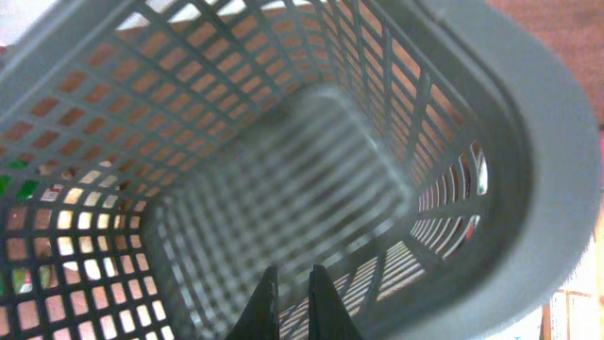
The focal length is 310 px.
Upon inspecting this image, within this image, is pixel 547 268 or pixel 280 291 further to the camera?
pixel 280 291

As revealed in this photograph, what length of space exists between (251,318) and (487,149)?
0.105m

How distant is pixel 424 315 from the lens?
10.3 centimetres

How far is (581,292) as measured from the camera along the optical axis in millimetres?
281

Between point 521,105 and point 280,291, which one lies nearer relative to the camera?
point 521,105

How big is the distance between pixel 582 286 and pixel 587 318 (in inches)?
1.07

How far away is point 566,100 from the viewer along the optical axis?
9.8 centimetres

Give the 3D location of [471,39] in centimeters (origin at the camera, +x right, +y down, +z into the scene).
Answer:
(6.4, -4.8, 11.4)

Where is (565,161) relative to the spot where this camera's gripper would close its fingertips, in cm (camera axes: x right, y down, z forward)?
(8.4, -3.7, 0.0)

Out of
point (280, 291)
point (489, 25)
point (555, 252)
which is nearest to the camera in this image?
point (555, 252)

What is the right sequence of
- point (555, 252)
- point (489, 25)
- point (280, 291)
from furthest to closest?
1. point (280, 291)
2. point (489, 25)
3. point (555, 252)

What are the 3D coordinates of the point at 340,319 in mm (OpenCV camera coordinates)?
(8, 31, 63)

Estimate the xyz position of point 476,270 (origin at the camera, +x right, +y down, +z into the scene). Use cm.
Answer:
(5.9, 3.4, 10.2)

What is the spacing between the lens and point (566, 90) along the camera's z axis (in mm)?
99

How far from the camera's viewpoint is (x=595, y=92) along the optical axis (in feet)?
1.098

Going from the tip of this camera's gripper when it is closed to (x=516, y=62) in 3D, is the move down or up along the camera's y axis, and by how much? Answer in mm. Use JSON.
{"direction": "up", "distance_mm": 72}

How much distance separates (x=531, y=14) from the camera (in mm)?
373

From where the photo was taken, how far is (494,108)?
0.364ft

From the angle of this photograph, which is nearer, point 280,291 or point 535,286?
point 535,286

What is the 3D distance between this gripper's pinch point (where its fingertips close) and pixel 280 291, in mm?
303

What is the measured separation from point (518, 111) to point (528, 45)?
2.5 centimetres

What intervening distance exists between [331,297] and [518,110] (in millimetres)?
89

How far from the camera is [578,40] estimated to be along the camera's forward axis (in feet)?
1.151

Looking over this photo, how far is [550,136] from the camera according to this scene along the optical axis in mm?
98

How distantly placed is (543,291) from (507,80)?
0.069 metres
